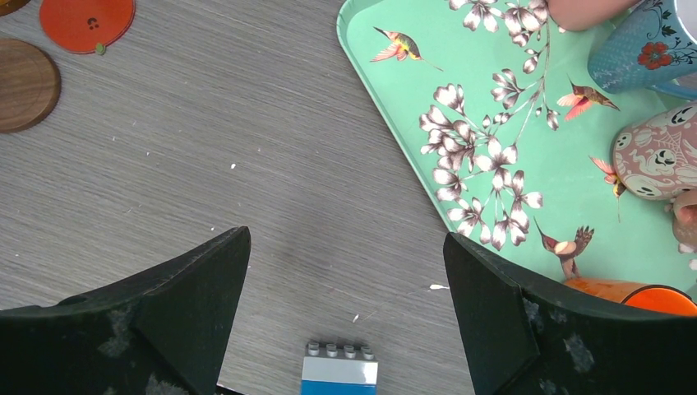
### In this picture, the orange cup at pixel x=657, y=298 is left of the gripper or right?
Should be right.

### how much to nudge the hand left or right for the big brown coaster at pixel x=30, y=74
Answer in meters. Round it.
About 0.30 meters left.

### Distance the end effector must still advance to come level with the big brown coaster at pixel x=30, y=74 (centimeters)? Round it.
21 centimeters more.

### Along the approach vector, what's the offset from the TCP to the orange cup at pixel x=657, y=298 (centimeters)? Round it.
Still 3 centimeters.

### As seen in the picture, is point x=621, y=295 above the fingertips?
No.

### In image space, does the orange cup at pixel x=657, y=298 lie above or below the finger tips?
In the camera image, the orange cup at pixel x=657, y=298 is below the finger tips.

